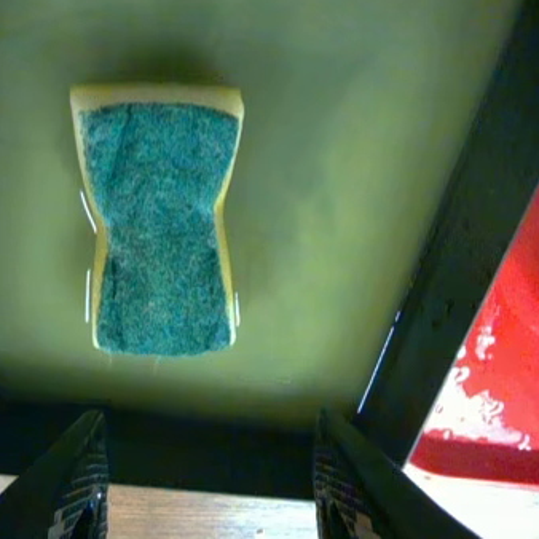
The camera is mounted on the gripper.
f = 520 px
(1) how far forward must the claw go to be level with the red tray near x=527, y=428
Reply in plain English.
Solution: Moving straight along its axis, the tool tip reaches the level of the red tray near x=527, y=428 after 4.8in.
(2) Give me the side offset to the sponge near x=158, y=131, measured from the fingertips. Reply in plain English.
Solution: The horizontal offset in the image from the tool tip to the sponge near x=158, y=131 is 0.7in left.
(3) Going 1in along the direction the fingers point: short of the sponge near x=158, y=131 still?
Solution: Yes.
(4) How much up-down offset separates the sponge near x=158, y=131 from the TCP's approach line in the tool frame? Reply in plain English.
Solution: In the gripper's frame, the sponge near x=158, y=131's up/down displacement from the approach line is 1.4in up.
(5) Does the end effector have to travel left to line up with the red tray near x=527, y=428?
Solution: No.
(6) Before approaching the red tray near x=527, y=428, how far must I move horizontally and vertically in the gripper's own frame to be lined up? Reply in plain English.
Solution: The sideways and vertical offset from the gripper's axis to the red tray near x=527, y=428 is 6.2in right and 4.7in down.
